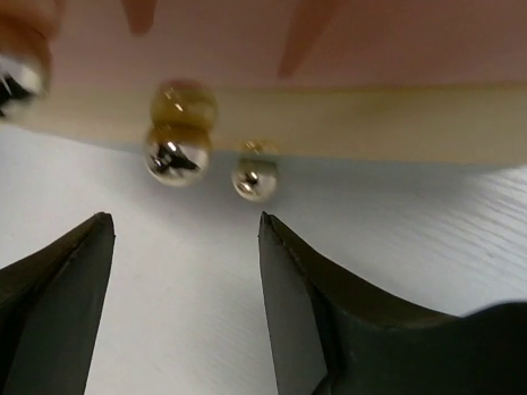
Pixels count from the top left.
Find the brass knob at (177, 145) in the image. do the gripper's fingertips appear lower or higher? lower
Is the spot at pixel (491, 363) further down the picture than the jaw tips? yep
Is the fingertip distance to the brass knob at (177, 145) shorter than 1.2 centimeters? nope
